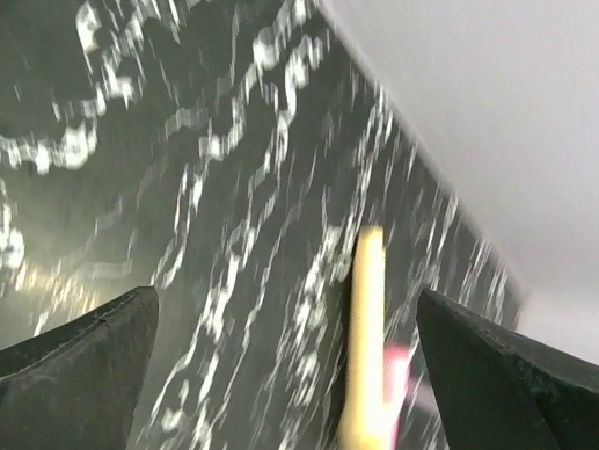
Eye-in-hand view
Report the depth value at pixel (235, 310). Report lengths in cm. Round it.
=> 37 centimetres
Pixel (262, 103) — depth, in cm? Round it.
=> 40 centimetres
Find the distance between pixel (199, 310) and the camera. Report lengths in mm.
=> 347 millimetres
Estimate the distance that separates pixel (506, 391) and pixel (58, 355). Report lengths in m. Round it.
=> 0.09 metres
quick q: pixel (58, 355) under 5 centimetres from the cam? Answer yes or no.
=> No
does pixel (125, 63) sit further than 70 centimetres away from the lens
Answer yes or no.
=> No
